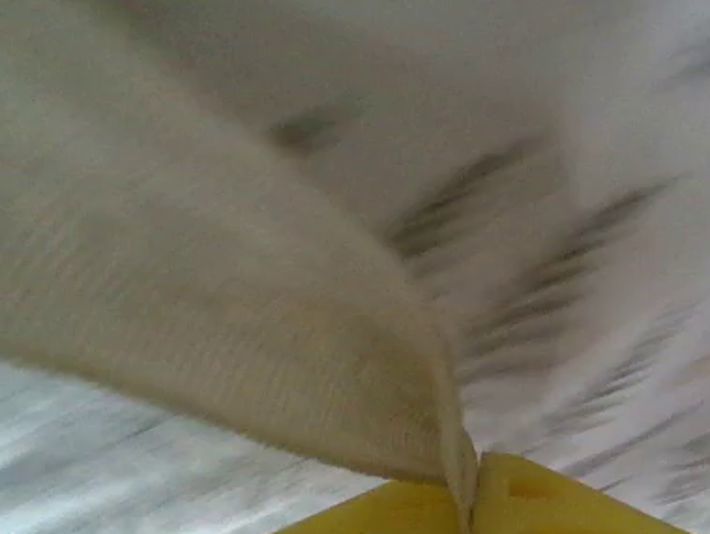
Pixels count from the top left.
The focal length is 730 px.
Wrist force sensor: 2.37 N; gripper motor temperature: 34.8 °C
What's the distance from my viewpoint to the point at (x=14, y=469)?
7.7 cm
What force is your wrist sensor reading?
My wrist force sensor reads 2.37 N.
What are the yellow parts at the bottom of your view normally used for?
Gripping and holding things
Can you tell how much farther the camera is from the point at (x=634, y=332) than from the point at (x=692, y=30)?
4.0 cm
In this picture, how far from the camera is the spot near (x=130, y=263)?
5.7 cm
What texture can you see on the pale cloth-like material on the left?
It has fine, closely spaced ribbed lines.
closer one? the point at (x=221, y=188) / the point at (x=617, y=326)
the point at (x=221, y=188)
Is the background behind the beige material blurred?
Yes, the background is streaked and blurred.
